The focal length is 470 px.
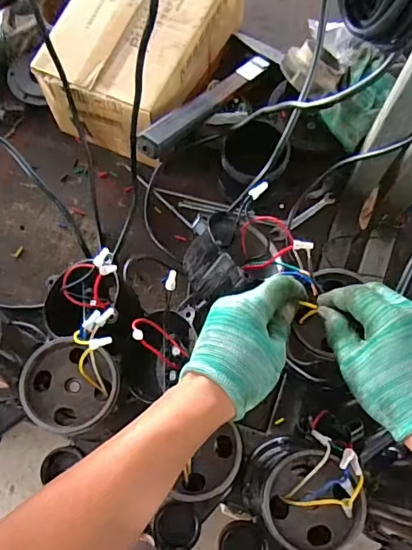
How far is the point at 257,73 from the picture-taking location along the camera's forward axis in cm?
72.4

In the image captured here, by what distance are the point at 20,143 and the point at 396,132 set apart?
1.778ft

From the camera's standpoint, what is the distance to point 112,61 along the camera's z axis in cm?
62.1

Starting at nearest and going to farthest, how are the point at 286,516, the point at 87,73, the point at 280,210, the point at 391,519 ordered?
the point at 286,516, the point at 391,519, the point at 87,73, the point at 280,210

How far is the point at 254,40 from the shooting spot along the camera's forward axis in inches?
30.02

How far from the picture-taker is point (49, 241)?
27.04 inches

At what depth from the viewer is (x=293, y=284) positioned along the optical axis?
16.24 inches

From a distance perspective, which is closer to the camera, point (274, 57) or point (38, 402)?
point (38, 402)

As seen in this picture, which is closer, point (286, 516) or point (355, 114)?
point (286, 516)

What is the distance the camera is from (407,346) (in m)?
0.35

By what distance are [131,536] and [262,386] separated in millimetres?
148

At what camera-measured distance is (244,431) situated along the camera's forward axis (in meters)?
0.60

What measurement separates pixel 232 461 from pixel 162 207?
1.311ft

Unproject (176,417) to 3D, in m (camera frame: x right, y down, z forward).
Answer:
(-0.022, 0.107, 0.343)

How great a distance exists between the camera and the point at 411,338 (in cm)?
35.0

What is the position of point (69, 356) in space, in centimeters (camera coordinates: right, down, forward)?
(-13.5, 8.1, 45.7)

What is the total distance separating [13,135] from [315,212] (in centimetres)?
48.3

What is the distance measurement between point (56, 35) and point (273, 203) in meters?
0.37

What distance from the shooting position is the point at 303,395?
0.60 meters

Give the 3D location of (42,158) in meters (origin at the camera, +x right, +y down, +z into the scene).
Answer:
(-0.253, -0.177, 0.733)

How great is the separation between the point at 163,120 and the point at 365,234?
331 mm

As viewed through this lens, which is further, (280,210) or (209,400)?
(280,210)

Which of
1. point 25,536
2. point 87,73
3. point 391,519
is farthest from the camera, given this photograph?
point 87,73
